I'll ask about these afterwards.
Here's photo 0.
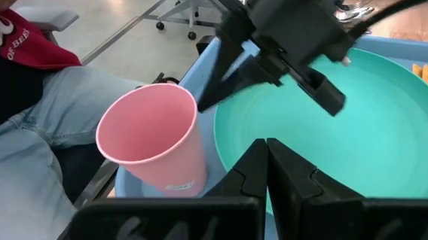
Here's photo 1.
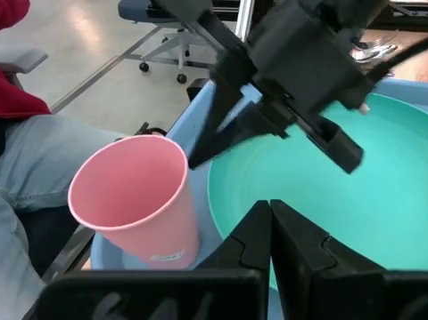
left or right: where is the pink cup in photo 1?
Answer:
left
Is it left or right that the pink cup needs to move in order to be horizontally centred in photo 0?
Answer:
right
